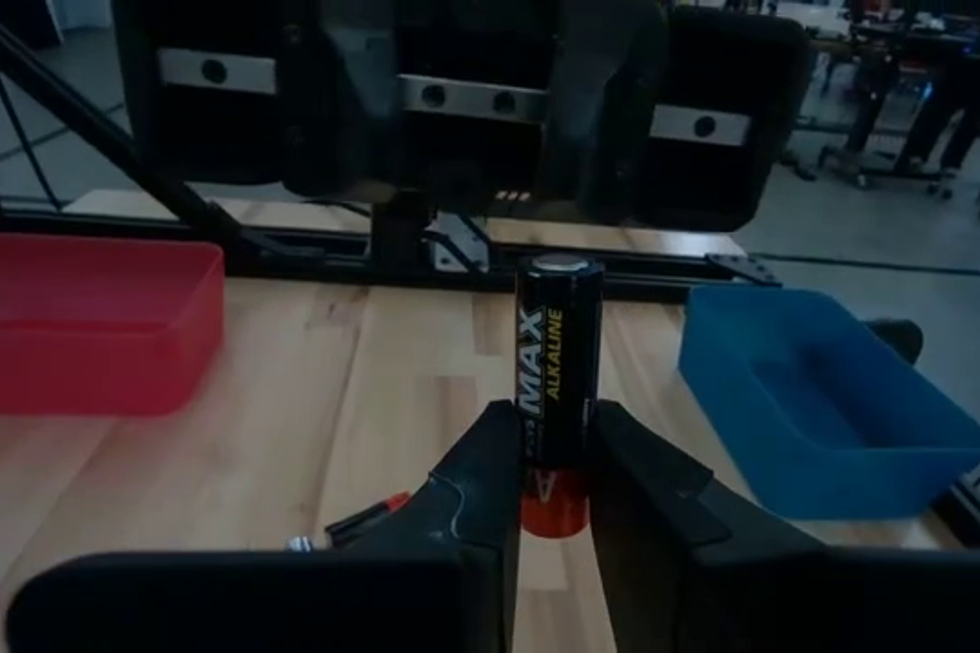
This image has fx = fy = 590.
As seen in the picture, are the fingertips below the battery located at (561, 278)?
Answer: Yes.
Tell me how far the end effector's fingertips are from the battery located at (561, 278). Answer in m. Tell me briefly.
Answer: Straight-line range from the fingertips to the battery: 0.034 m.
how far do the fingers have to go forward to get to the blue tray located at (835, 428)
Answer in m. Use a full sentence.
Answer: Measured along the approach axis, the fingertips are short of the blue tray by 0.283 m.
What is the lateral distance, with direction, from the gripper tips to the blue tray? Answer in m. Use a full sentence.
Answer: Laterally, the blue tray lies away from the gripper tips by 0.242 m to the right.
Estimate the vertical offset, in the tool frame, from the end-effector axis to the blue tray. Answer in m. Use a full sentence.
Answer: From the hand camera's perspective, the blue tray is offset from the gripper centerline by 0.165 m down.
